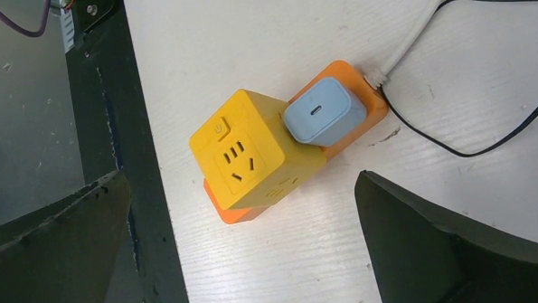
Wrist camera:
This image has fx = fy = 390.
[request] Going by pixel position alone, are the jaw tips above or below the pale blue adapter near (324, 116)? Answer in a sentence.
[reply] In the photo, the jaw tips are below the pale blue adapter near (324, 116).
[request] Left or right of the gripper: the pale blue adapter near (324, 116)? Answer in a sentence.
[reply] For alignment with the pale blue adapter near (324, 116), the direction of travel is right.
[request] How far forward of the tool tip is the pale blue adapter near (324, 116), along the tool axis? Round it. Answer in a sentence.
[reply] Projected onto the approach axis, the distance from the fingertips to the pale blue adapter near (324, 116) comes to 8 cm.
